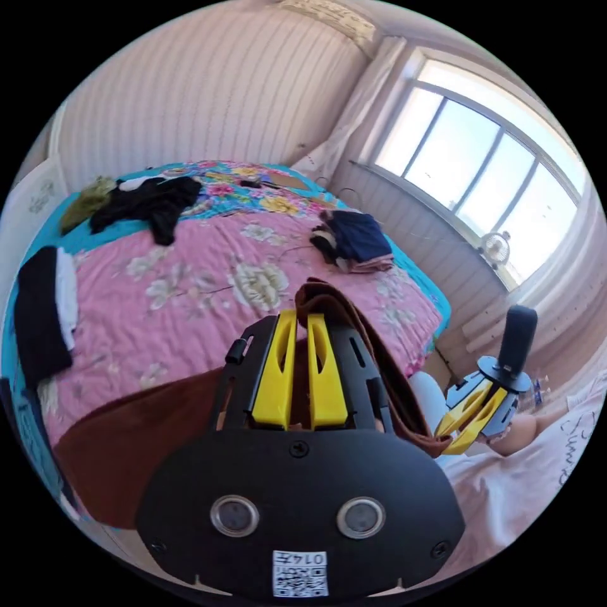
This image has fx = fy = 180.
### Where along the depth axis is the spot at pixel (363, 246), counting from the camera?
65.8 centimeters

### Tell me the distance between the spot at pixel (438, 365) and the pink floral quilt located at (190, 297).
208.4 centimeters

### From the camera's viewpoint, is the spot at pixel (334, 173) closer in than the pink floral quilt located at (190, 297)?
no

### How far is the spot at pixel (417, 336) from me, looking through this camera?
60.5 centimeters

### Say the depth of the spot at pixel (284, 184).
111.0 centimeters

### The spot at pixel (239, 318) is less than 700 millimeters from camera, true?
yes

